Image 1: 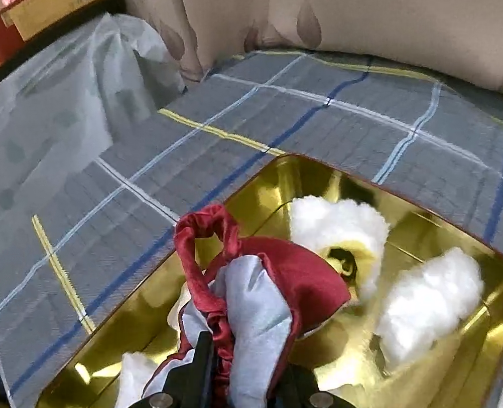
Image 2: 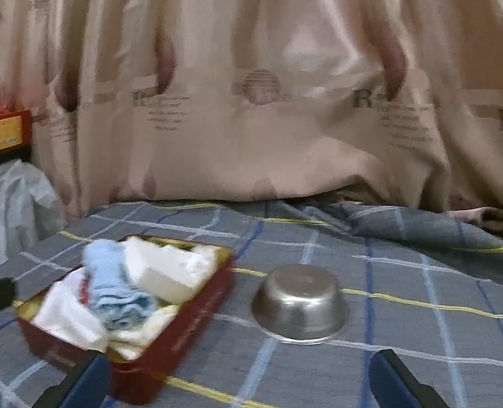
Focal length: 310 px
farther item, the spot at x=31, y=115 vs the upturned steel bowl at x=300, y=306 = The spot at x=31, y=115.
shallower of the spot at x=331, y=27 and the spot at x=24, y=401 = The spot at x=24, y=401.
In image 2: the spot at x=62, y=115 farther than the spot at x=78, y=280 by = 37.9 centimeters.
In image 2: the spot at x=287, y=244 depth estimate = 53.3 centimeters.
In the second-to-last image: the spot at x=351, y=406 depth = 6.8 centimeters.
